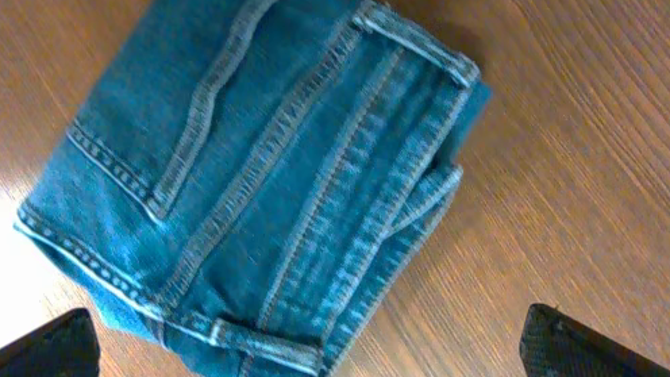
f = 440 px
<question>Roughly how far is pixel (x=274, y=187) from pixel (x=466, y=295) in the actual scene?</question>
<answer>13.5 centimeters</answer>
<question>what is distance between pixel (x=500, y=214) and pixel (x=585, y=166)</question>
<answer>5.4 centimeters</answer>
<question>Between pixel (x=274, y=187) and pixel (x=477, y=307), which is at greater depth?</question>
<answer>pixel (x=477, y=307)</answer>
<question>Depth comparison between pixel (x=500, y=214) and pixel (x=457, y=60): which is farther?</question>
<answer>pixel (x=500, y=214)</answer>
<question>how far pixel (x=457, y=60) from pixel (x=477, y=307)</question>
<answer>15.0 centimeters</answer>
